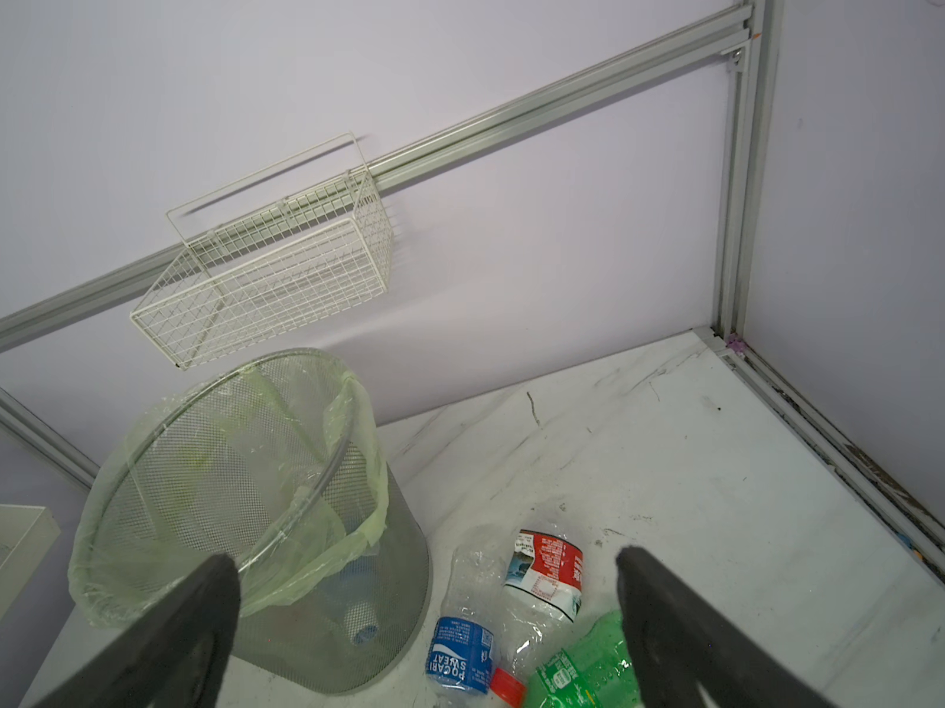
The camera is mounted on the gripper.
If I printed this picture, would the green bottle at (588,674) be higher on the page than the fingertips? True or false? false
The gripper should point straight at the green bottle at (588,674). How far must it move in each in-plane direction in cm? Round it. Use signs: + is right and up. (+14, -29)
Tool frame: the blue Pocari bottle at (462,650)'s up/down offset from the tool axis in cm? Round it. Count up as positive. -33
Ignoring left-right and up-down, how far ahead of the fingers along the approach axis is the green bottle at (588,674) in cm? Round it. 12
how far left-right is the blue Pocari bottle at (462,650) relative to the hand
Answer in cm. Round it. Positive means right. +4
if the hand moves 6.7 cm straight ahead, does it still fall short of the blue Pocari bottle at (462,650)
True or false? true
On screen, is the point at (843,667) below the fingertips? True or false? true
